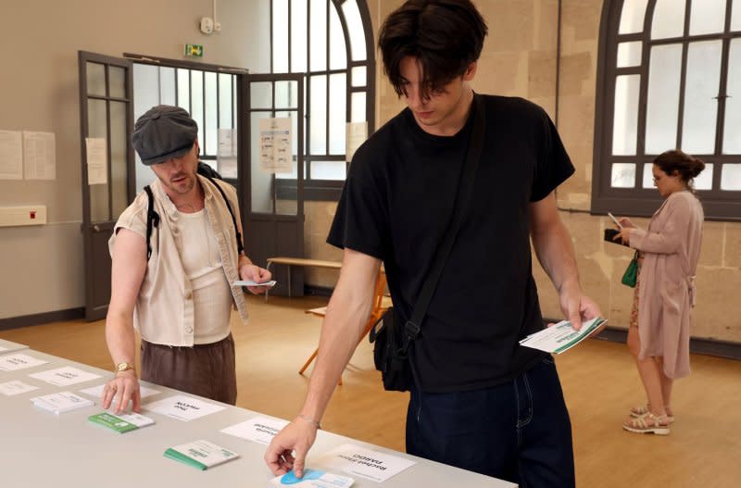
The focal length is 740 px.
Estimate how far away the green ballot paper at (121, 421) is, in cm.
188.7
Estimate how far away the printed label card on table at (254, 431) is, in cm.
186.5
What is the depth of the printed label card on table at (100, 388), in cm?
218.8
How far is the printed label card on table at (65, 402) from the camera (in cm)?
204.1
